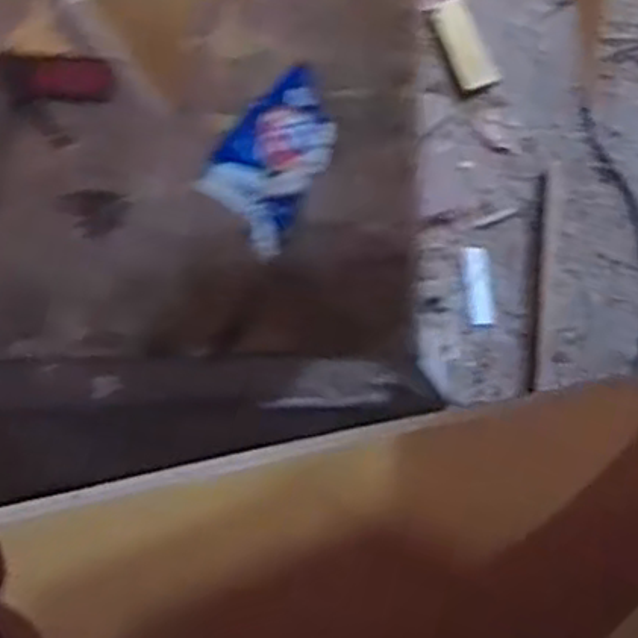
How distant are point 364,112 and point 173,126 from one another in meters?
0.206

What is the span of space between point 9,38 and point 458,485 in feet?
2.242

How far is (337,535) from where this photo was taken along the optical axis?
55.3cm

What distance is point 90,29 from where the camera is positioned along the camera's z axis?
894mm

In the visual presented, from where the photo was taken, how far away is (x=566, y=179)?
1.696 m

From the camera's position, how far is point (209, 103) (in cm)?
95.5

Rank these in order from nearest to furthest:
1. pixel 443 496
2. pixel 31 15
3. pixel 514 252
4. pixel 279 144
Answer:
pixel 443 496, pixel 279 144, pixel 31 15, pixel 514 252

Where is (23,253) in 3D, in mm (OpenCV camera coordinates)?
(-269, -67, 937)

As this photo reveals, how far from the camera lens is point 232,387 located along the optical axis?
1.681 m

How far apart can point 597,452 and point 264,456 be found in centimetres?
18.6

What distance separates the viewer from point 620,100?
5.748 feet

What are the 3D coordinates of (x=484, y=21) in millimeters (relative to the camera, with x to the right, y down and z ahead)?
(329, -597, 1797)

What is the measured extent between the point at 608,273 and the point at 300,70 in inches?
38.15

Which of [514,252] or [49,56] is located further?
[514,252]

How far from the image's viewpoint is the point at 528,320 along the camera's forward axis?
66.26 inches

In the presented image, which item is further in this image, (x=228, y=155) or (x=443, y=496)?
(x=228, y=155)

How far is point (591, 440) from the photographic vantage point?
0.529m

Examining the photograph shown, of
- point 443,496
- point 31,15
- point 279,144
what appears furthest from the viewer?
point 31,15

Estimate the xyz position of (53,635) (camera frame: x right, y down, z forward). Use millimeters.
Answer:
(-136, 164, 566)

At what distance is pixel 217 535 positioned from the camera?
54.0 cm

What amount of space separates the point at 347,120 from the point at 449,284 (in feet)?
2.804

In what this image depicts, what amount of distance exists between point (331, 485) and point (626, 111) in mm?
1440
